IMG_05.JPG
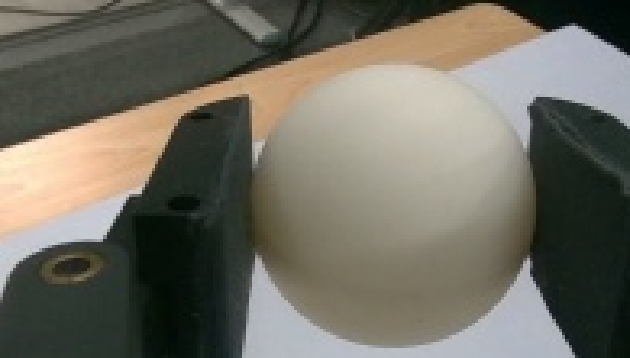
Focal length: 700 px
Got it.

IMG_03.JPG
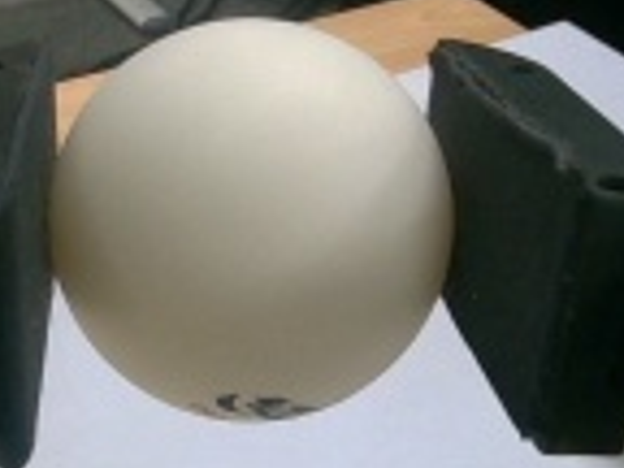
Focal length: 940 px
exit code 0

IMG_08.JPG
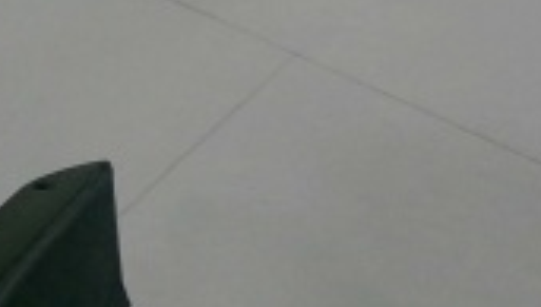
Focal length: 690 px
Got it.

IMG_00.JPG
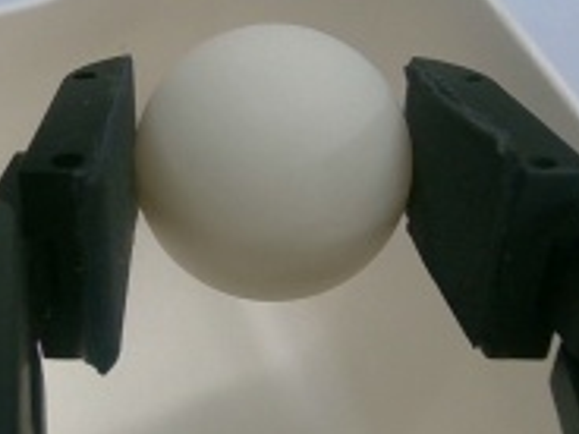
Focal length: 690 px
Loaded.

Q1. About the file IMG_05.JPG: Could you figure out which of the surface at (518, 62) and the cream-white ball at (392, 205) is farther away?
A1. the surface at (518, 62)

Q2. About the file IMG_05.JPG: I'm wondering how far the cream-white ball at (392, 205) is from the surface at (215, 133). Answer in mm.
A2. 28 mm

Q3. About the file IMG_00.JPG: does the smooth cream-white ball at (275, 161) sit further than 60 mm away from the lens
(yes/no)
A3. yes

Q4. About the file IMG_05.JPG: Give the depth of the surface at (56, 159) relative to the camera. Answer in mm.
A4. 477 mm

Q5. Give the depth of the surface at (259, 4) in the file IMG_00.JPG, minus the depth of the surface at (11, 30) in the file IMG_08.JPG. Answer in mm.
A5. -40 mm

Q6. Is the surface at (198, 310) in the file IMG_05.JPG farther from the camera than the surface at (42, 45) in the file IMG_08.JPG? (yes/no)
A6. no

